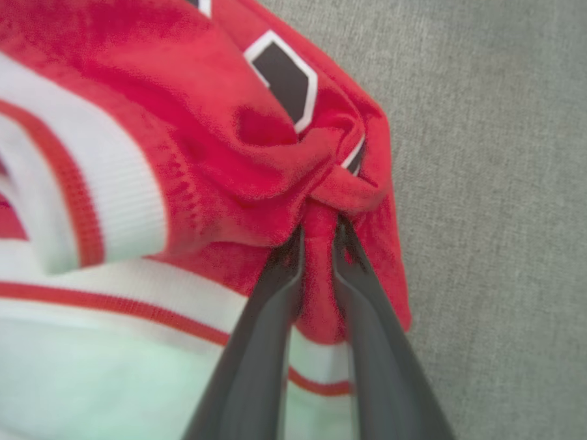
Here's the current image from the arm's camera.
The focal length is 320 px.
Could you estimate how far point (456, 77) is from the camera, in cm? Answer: about 12.4 centimeters
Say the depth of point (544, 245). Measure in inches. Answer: about 4.7 inches
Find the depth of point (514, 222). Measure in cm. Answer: about 12.0 centimeters
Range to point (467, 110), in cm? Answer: about 12.3 centimeters
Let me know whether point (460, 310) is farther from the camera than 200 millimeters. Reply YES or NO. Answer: NO
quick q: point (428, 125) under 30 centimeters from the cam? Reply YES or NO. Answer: YES
